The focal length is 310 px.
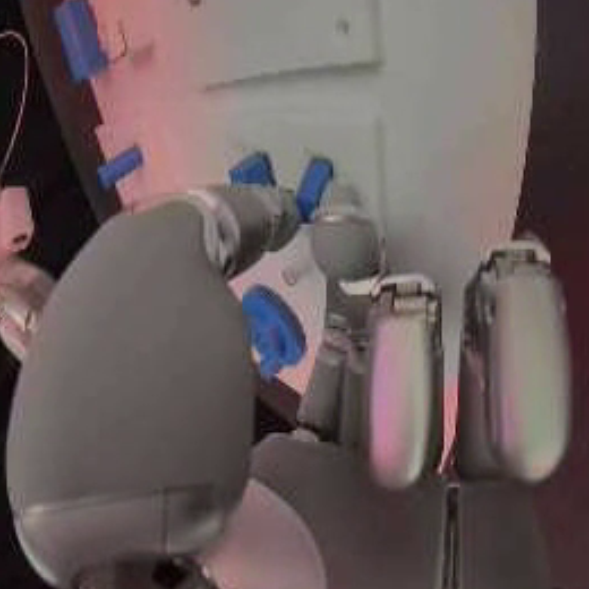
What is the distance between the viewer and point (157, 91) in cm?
18.3

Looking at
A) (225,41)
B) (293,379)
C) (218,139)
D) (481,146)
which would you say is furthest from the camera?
(293,379)

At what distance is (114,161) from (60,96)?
0.341 metres

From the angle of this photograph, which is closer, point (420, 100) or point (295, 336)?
point (420, 100)

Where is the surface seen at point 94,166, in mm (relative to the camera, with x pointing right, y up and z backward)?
(-313, 155, -397)

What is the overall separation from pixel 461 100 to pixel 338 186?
5.5 centimetres

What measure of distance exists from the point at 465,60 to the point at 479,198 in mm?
38

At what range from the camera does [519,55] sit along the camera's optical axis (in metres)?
0.063

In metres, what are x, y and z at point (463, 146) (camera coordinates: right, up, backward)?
(0.058, 0.039, -0.089)

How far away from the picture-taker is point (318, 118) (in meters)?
0.114

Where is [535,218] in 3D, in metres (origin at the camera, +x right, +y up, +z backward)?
(0.084, 0.019, -0.085)

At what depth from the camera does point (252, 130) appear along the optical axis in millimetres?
139

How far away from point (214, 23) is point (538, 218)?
150mm

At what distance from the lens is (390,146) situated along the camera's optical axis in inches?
4.19

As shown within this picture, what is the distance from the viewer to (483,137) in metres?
0.083

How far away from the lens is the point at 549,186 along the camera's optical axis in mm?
77

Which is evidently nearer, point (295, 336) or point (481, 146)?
point (481, 146)

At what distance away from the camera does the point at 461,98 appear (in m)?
0.082

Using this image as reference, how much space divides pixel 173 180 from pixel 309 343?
147mm

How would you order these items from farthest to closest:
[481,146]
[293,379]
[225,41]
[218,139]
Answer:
[293,379] > [218,139] > [225,41] > [481,146]

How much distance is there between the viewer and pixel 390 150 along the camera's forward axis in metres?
0.108

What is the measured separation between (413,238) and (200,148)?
0.453 ft
